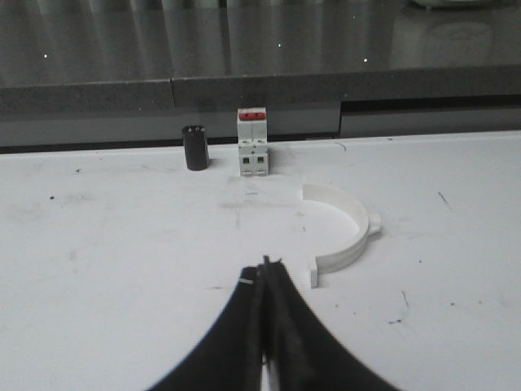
Measure longest side of the dark cylinder. -> 5.5 cm
teleop here, will the dark cylinder fit between the pads at 6 cm open? -> yes
What's the z-distance of the dark cylinder from the camera? -> 48.5 cm
